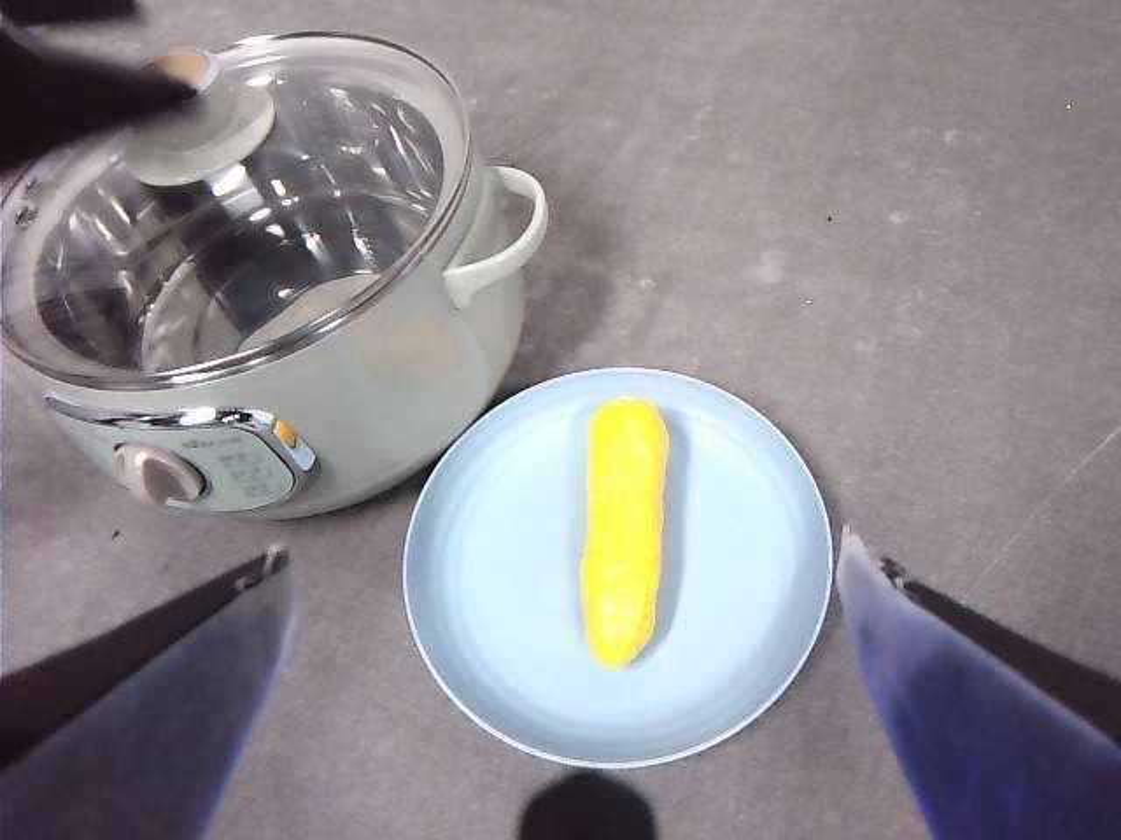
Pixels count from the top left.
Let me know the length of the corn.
Approximately 0.128 metres.

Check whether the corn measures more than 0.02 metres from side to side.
Yes

